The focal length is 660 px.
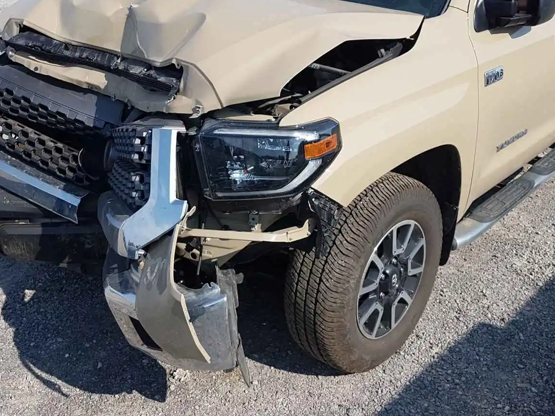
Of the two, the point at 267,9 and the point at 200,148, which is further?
the point at 267,9

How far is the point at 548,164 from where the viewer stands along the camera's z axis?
4178mm

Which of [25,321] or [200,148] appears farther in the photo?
[25,321]

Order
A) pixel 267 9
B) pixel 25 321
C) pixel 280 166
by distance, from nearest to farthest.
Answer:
pixel 280 166 → pixel 267 9 → pixel 25 321

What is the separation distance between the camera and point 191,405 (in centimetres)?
283

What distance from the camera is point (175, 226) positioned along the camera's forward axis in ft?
7.11

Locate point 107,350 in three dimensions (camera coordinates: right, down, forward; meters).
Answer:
(-0.79, 0.66, 3.15)

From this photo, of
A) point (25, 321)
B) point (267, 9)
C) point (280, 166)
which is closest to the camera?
point (280, 166)

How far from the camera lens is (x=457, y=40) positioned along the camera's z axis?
115 inches

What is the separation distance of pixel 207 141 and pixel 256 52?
0.40m

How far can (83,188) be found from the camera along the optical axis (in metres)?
2.71

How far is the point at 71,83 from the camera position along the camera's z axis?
273cm

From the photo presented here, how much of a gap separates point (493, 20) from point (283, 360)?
189 cm

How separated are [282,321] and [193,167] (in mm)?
1295

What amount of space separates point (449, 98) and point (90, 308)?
2.06 meters

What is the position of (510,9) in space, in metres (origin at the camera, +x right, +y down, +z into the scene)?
(1.08, -0.92, 2.97)

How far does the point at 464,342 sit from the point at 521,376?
327 millimetres

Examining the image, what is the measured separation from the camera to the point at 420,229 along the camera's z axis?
291cm

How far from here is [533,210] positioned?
14.8ft

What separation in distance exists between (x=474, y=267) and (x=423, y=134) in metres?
1.41

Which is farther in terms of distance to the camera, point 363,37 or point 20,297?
point 20,297

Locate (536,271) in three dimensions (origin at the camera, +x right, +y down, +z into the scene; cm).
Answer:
(150, 37, 375)

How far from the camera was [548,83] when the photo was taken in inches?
143
